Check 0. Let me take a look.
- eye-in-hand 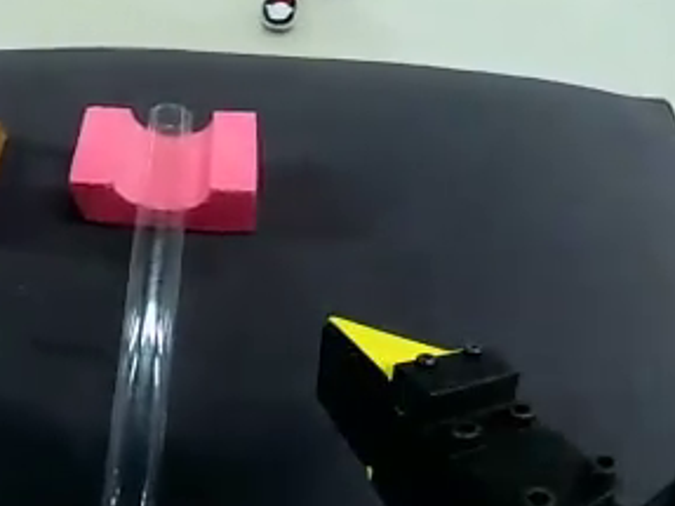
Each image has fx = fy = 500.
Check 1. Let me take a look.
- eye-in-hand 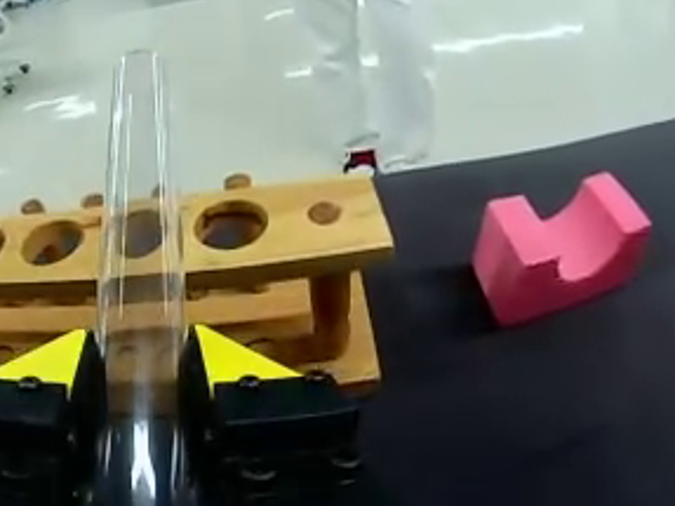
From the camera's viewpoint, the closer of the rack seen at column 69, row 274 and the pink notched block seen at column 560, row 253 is the rack.
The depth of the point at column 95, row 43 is 2754 mm.
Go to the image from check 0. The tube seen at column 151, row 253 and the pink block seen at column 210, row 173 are 47 mm apart.
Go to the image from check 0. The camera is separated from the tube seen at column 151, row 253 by 210 mm.
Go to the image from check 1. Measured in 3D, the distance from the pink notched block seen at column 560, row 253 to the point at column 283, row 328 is 129 mm.
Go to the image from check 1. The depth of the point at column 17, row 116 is 2066 mm.
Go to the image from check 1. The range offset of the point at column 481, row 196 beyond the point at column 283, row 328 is 77 mm.
